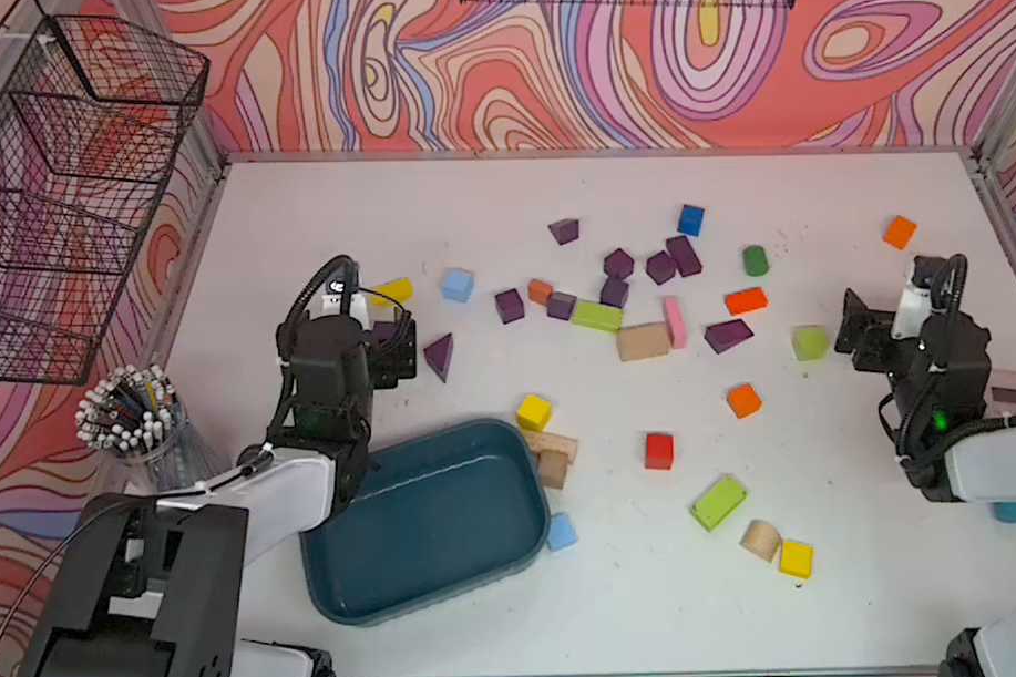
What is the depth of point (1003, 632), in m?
0.629
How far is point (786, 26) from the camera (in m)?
1.108
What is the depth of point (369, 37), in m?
1.108
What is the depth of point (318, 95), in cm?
118.1
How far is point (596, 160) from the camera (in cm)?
124.6
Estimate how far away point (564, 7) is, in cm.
108.2
